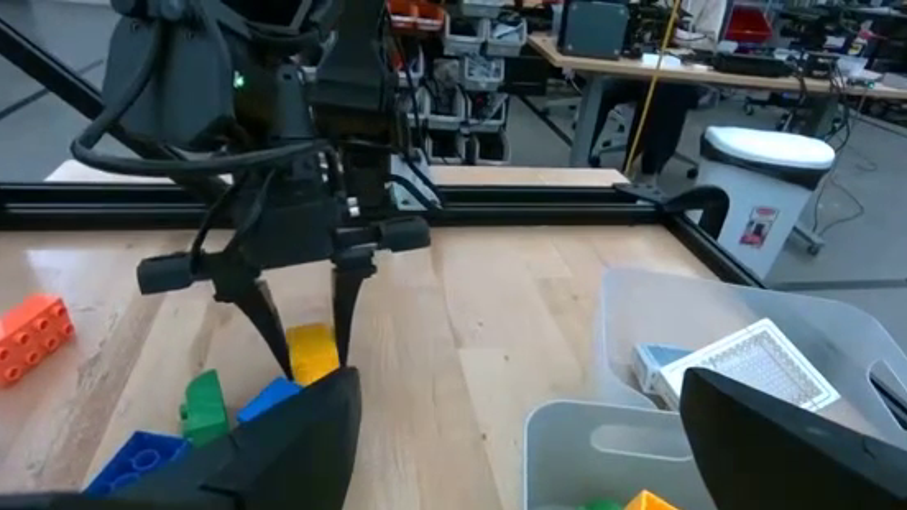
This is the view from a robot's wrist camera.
how far do the fingers have to go forward to get to the yellow block at 311,338 237mm.
Which one, up or down in the camera frame, makes the tool point straight at the blue block at 150,449? Down.
Operator question: is the blue block at 150,449 on the right of the gripper? Reply YES or NO. NO.
What side-to-side motion aligns the claw with the yellow block at 311,338? Left by 122mm.
